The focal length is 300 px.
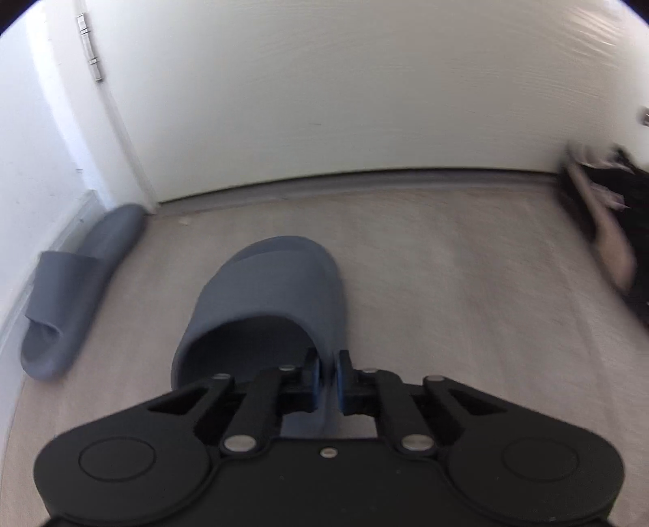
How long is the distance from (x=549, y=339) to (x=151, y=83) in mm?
477

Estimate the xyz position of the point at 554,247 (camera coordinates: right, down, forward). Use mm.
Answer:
(234, -35, 253)

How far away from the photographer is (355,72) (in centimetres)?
25.5

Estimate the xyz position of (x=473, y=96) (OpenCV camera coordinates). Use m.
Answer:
(0.156, -0.205, 0.260)

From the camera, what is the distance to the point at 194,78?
0.251 meters

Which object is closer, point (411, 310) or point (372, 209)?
point (411, 310)

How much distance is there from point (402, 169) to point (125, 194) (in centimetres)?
39.2

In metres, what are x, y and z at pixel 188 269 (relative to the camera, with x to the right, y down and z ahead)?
(-0.155, -0.013, 0.300)

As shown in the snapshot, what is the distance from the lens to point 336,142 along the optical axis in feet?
1.042

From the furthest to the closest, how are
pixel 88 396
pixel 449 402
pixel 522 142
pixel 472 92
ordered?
1. pixel 522 142
2. pixel 472 92
3. pixel 88 396
4. pixel 449 402

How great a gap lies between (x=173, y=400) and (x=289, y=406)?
3.8 cm

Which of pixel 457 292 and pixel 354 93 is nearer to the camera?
pixel 457 292

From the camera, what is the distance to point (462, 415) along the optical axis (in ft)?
0.222

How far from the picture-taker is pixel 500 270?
24.5 centimetres

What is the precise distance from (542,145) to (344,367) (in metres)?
0.383

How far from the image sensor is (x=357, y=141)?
1.041 ft

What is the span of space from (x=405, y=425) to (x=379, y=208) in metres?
0.285

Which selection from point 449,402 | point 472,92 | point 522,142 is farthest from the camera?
point 522,142

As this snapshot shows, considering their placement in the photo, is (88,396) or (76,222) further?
(76,222)

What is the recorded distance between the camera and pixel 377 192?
0.344 metres

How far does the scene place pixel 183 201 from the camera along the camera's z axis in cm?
37.8

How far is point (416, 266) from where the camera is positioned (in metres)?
0.261

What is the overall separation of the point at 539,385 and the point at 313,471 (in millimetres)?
198
